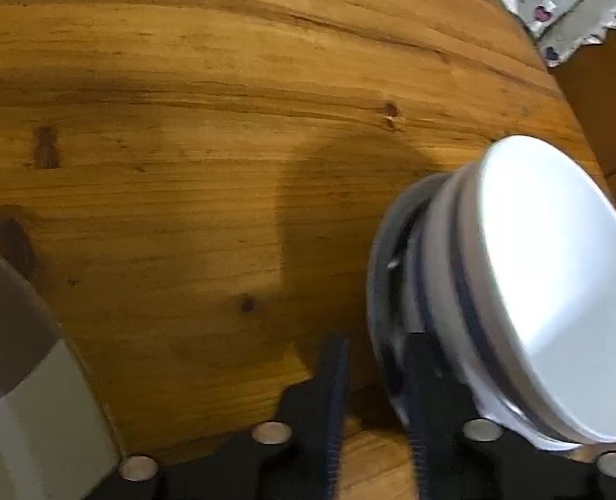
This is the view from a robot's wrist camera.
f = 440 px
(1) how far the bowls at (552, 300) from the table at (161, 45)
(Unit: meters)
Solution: Approximately 0.207 m.
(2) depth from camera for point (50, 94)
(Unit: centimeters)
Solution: Approximately 14.6 cm.
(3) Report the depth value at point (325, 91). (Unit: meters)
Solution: Approximately 0.212 m.
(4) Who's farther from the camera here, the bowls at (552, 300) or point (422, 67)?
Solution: Point (422, 67).
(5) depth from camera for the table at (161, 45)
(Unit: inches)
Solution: Approximately 7.0 in.
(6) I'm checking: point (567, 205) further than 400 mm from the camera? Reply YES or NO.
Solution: NO.
